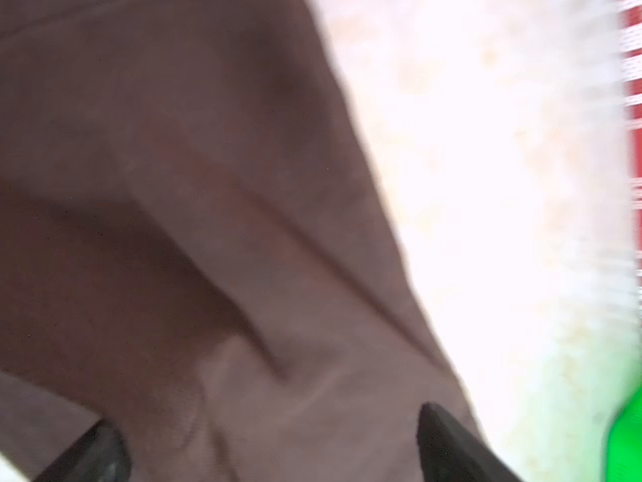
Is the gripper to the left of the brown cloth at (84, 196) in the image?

no

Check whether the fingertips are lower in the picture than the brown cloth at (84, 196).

yes

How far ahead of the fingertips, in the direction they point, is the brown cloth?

0.069 m

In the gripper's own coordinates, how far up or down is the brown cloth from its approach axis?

up: 0.037 m

